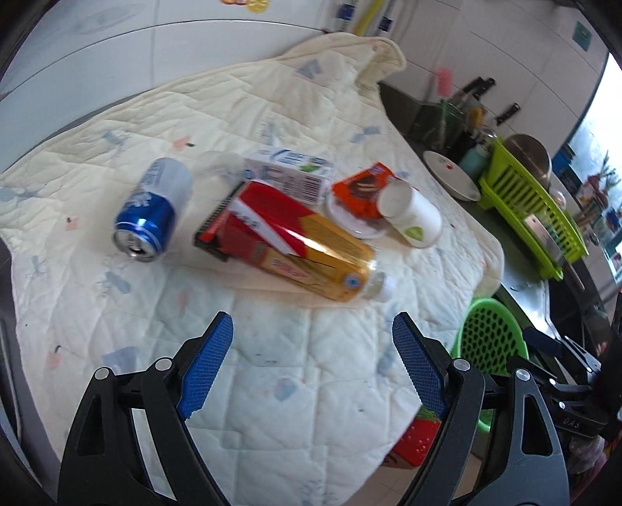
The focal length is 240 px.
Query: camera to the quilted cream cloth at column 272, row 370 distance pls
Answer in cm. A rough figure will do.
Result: 20
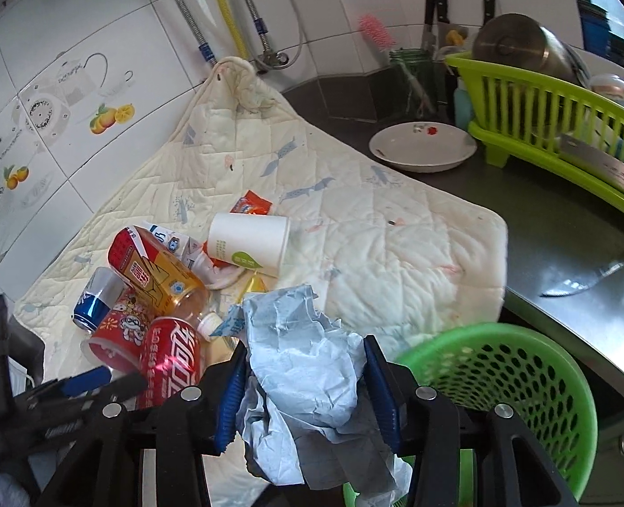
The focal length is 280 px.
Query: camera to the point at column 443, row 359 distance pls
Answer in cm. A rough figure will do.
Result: 26
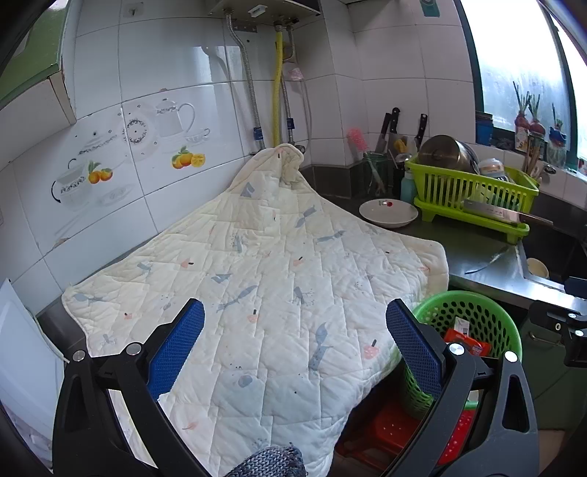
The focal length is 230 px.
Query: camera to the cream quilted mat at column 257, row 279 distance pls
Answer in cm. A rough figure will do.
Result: 49
